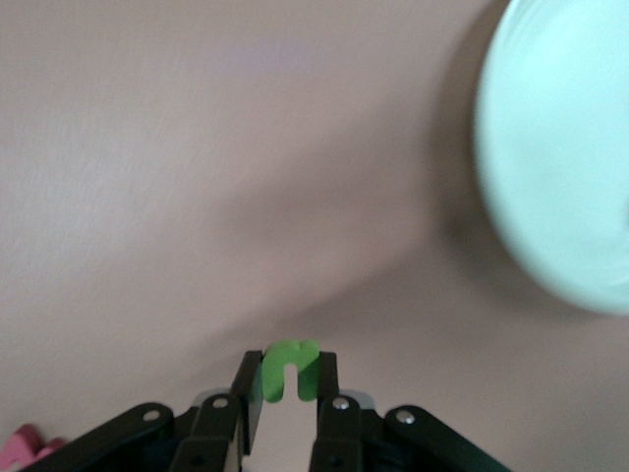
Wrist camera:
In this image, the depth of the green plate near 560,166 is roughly 200 millimetres.
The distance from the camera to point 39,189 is 181 millimetres.
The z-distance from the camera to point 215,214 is 192 millimetres.
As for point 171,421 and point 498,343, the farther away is point 498,343.
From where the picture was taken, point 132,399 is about 203 millimetres away.
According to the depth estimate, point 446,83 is 193 millimetres from the camera.
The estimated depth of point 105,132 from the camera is 180 millimetres.
